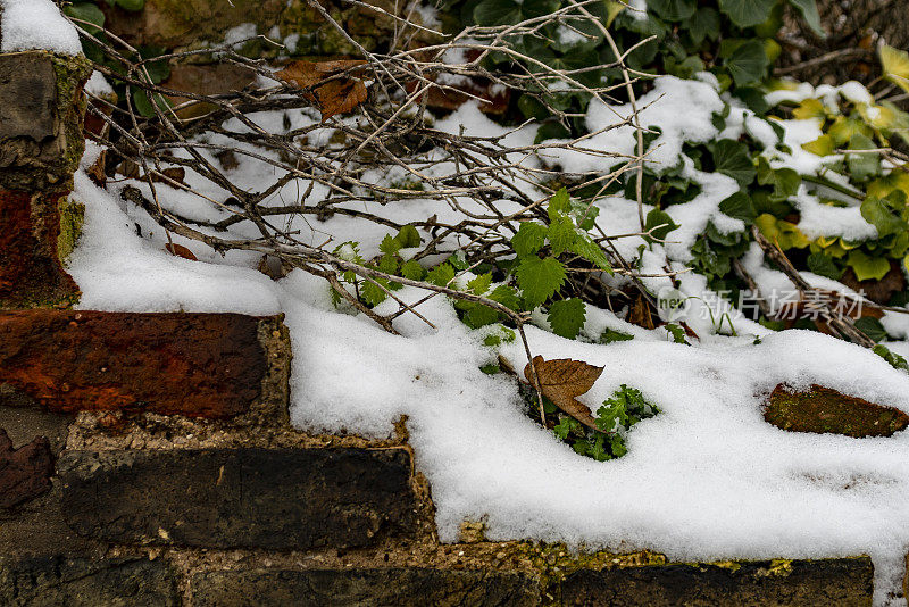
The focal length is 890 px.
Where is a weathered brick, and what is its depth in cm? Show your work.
Position in the image: (241, 497)
Edges: (64, 493), (415, 497)
Apparent size = sqrt((415 - 64)^2 + (497 - 493)^2) = 351 px
Actual size ≈ 22.3 cm
Depth = focal length * actual size / apparent size = 890 * 22.3 / 351 = 56.5 cm
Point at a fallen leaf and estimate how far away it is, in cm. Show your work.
Position in the image: (327, 83)
Edges: (281, 69), (366, 97)
Apparent size = sqrt((366 - 281)^2 + (97 - 69)^2) = 89 px
Actual size ≈ 6.6 cm
Depth = focal length * actual size / apparent size = 890 * 6.6 / 89 = 66.0 cm
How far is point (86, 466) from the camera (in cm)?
56.0
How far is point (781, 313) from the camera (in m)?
0.860
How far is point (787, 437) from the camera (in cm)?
63.2
